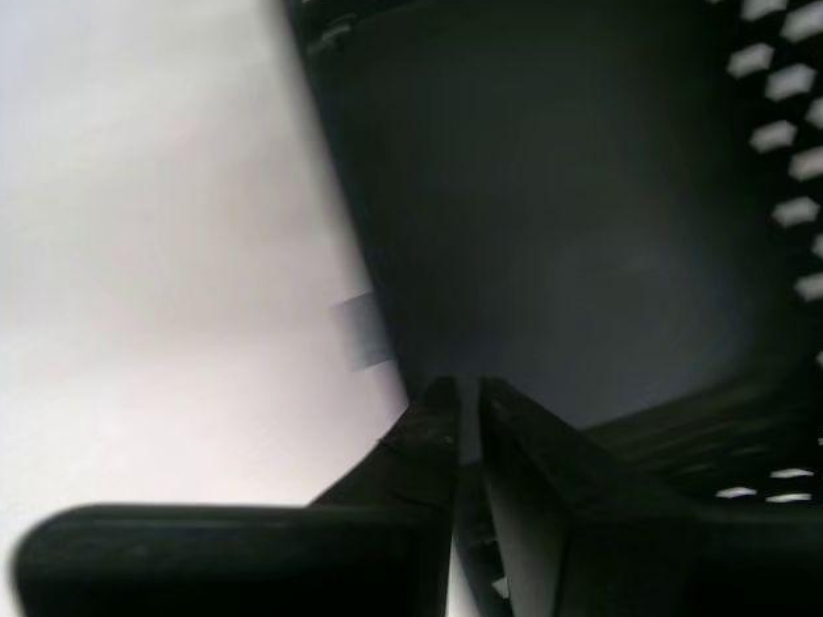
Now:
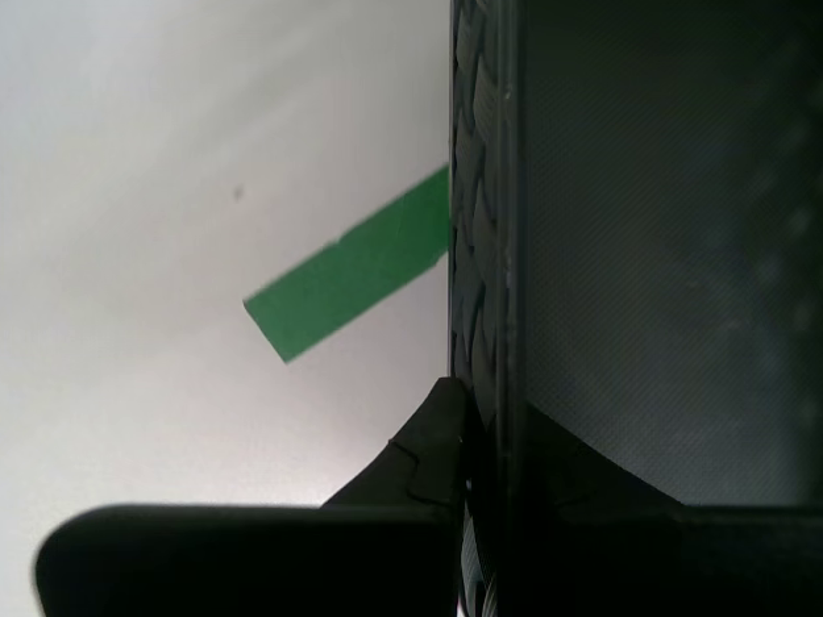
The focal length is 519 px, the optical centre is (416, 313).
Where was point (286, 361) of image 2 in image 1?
out of view
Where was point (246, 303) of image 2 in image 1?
out of view
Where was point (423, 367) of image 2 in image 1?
out of view
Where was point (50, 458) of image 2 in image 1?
out of view
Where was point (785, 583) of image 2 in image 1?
on the gripper
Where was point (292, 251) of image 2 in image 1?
out of view
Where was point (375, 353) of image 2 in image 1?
out of view
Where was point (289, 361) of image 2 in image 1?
out of view
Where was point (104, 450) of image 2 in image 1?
out of view
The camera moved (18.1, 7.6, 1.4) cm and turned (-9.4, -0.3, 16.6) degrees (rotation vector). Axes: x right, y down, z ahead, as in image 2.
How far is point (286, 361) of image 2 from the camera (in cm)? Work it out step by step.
Same point in image 1: out of view, so can't triangulate
Depth ≈ 18.6 cm
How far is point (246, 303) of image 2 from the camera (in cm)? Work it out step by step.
Same point in image 1: out of view, so can't triangulate
Depth ≈ 18.1 cm
